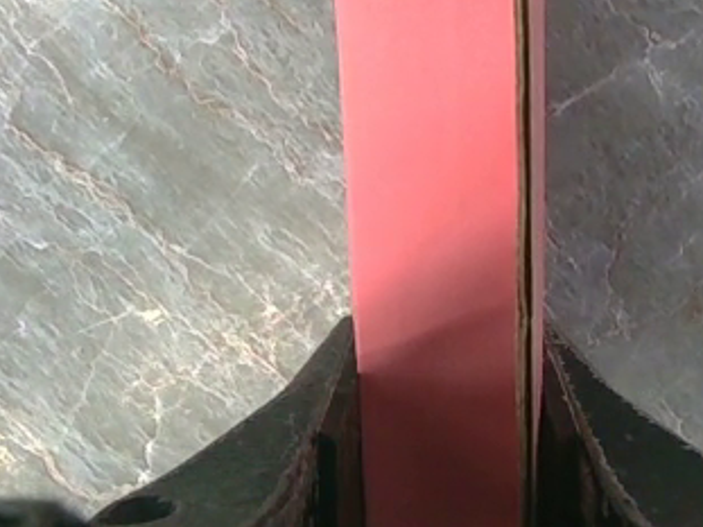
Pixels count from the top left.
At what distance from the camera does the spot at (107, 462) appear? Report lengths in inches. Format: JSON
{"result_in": 8.5}

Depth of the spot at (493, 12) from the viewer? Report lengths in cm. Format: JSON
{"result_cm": 10.0}

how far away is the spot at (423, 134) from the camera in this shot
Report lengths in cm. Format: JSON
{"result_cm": 10.6}

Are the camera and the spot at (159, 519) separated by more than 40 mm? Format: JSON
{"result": true}

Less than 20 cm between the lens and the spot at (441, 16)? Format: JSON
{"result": true}

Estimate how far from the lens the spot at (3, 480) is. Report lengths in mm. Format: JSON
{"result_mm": 222}

